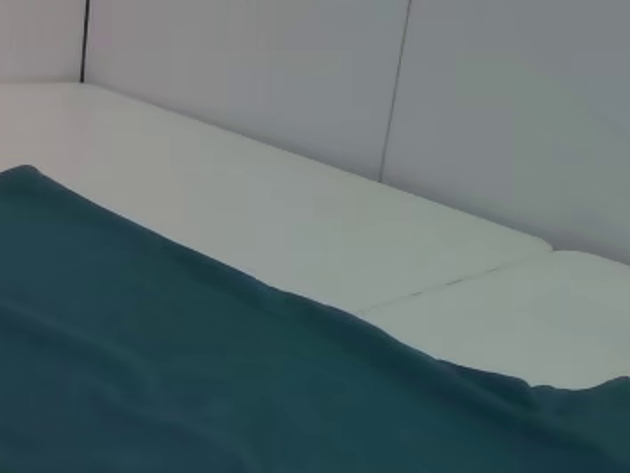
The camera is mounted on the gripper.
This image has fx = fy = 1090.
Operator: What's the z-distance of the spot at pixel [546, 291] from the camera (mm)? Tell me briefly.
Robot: 747 mm from the camera.
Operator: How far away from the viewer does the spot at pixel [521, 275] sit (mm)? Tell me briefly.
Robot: Looks like 776 mm.
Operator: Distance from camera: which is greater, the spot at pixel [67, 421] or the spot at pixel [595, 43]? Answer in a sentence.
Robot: The spot at pixel [595, 43] is farther.
